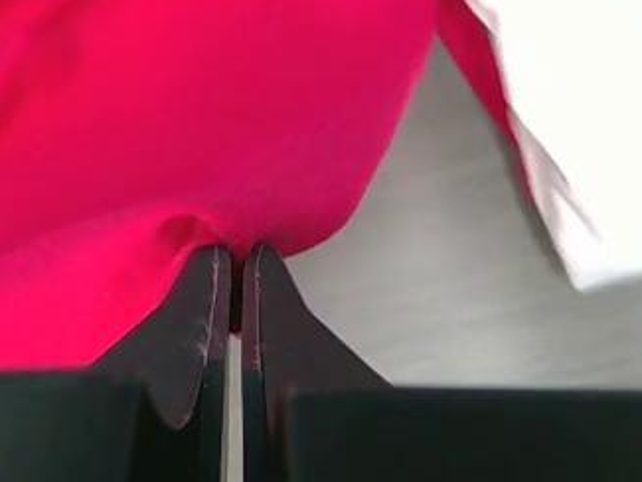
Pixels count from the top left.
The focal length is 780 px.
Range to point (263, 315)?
Around 103 millimeters.
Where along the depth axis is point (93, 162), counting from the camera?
386 millimeters, roughly.
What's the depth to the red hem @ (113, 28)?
Roughly 378 millimeters from the viewpoint.
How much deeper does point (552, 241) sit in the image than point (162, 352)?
Point (552, 241) is 273 millimeters farther back.
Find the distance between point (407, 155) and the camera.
373 millimeters or so.
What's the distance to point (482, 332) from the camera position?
Roughly 373 millimeters from the viewpoint.
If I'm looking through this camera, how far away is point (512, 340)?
The depth is 370 millimeters.
